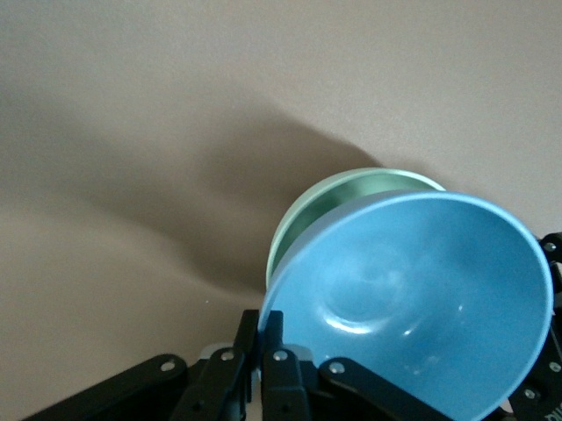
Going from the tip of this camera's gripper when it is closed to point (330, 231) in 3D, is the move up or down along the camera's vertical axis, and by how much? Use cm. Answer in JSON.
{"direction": "up", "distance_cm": 5.6}

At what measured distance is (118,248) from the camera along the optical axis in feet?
0.776

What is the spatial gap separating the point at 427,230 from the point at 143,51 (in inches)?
7.48

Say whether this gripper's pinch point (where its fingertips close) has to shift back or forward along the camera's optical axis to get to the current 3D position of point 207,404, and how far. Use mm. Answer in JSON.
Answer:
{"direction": "back", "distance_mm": 78}

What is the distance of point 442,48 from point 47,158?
0.262 metres

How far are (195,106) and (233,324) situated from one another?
0.549 feet

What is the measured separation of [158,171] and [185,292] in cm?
9.4

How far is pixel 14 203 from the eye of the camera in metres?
0.215

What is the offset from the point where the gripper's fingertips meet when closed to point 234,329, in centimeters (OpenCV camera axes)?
(-2.9, 3.1, 11.0)

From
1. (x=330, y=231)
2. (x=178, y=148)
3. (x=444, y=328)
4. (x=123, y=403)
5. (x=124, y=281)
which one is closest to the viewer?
(x=123, y=403)

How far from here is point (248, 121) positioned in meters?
0.220

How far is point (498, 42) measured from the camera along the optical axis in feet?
0.745

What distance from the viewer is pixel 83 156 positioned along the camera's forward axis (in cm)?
21.2

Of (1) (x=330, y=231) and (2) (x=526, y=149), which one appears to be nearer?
(1) (x=330, y=231)

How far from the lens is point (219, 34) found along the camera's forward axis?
201 mm

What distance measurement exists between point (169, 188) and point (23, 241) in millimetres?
104

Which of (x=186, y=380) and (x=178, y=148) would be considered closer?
(x=186, y=380)

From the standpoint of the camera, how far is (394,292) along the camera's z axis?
0.668 feet

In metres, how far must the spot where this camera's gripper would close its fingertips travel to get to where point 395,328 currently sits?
0.089

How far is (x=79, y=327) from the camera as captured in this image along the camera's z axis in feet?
0.831

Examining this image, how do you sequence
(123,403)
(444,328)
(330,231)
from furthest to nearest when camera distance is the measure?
(444,328), (330,231), (123,403)

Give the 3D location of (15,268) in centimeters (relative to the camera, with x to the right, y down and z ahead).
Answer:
(-18.3, 3.7, 23.0)

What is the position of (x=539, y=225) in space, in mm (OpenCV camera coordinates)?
(217, 10, 286)

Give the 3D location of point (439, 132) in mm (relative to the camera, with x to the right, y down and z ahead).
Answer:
(112, -59, 243)

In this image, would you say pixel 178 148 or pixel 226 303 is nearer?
pixel 178 148

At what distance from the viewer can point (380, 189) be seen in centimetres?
21.9

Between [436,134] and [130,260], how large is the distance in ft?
0.777
